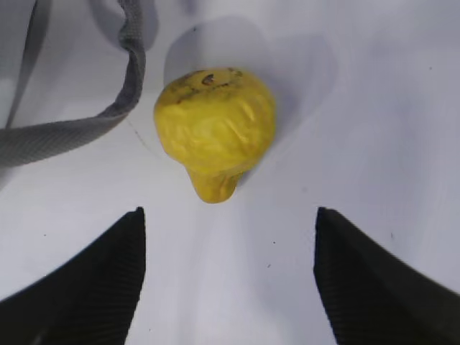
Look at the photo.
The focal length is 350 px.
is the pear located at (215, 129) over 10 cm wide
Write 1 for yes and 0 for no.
0

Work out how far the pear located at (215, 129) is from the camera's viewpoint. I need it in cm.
About 18.8 cm.

